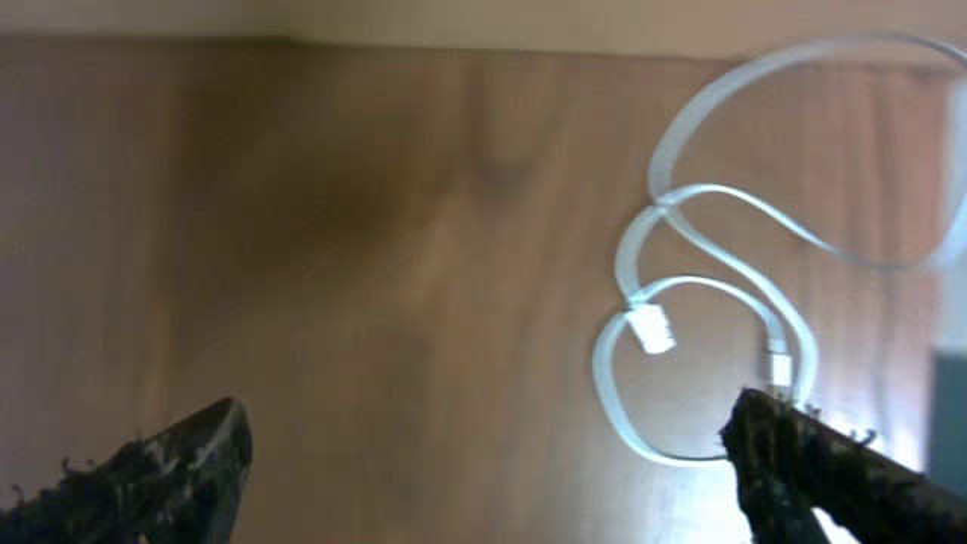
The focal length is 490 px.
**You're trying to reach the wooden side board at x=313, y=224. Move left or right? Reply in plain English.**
Relative to the gripper, the wooden side board at x=313, y=224 is on the left.

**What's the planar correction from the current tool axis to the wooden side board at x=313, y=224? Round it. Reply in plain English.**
To line the gripper up with the wooden side board at x=313, y=224 in its own frame, it should move 11 cm to the left and 3 cm down.

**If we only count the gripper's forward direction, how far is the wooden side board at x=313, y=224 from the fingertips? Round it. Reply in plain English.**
Depth-wise, along the approach, the wooden side board at x=313, y=224 lies in front of the fingers by 22 cm.

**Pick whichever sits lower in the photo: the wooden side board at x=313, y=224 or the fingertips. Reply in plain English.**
The fingertips are lower in the photo.

